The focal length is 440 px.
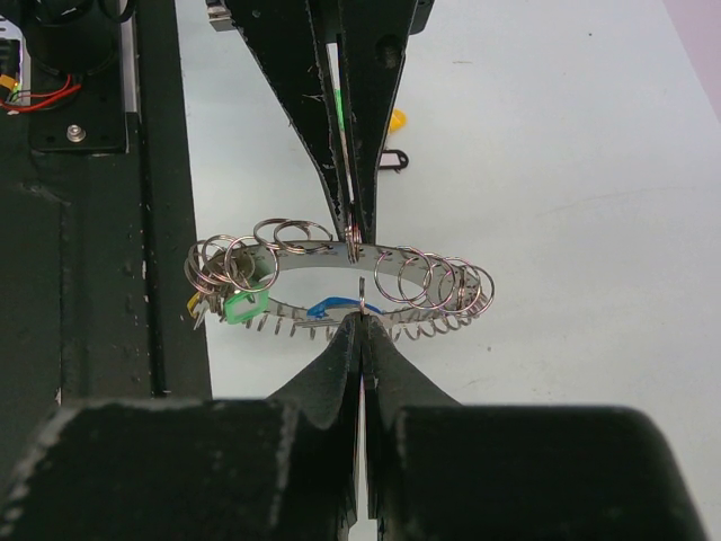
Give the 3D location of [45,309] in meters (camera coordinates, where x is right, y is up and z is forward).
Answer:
(-0.242, -0.027, 0.329)

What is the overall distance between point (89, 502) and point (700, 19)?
856 mm

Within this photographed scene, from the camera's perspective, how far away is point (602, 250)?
0.481m

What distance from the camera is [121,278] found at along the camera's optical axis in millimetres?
351

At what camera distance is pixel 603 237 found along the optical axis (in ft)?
1.599

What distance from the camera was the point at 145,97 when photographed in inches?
16.22

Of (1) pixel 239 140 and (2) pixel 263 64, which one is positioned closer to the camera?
(2) pixel 263 64

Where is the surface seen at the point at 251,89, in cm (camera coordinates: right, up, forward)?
(-11.4, 18.4, 43.9)

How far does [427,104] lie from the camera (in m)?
0.487

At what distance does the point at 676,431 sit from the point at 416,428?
51.3cm

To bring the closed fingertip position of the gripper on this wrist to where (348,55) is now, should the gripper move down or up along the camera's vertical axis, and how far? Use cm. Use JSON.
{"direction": "up", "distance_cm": 7.7}

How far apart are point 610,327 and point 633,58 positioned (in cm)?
39.9

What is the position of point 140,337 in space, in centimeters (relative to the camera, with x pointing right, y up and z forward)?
(-17.6, -5.0, 34.1)

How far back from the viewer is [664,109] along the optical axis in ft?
1.903

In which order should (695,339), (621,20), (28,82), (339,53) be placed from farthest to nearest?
(621,20) → (695,339) → (28,82) → (339,53)

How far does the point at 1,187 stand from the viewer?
0.348m

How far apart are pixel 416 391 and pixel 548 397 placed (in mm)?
373

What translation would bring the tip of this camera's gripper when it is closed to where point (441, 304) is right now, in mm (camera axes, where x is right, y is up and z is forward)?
(34, 3, 45)

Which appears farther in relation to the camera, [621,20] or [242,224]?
[621,20]

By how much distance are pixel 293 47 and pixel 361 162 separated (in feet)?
0.134

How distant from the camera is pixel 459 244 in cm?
44.0

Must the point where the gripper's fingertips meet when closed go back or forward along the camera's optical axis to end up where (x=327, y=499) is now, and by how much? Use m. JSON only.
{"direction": "back", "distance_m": 0.090}

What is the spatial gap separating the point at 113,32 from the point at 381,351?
1.450ft

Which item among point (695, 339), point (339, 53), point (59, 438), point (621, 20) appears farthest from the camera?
point (621, 20)

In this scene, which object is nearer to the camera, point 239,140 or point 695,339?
point 239,140

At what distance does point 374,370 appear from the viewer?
0.095 m

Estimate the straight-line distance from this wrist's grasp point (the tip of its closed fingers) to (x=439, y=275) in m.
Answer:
0.058
